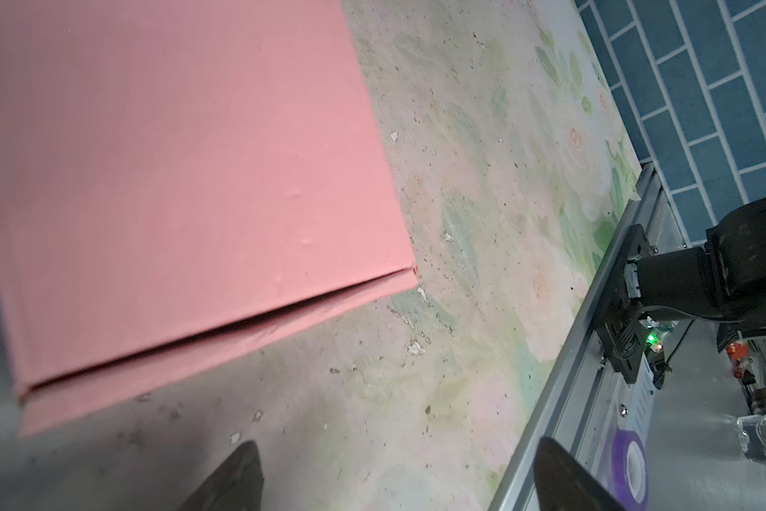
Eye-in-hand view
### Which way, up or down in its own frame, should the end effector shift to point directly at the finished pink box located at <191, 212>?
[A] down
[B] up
B

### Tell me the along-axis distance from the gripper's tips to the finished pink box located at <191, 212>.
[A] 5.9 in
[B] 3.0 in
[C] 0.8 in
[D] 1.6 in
C

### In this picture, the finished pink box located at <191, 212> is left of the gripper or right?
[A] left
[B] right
A

